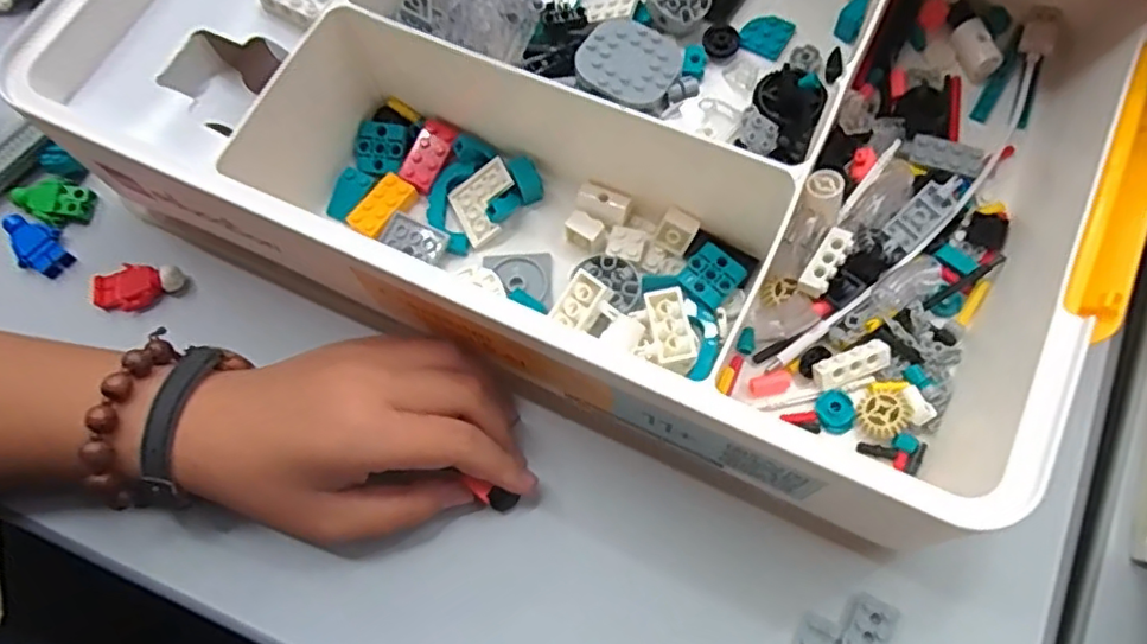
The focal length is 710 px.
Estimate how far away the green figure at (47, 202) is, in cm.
35.0
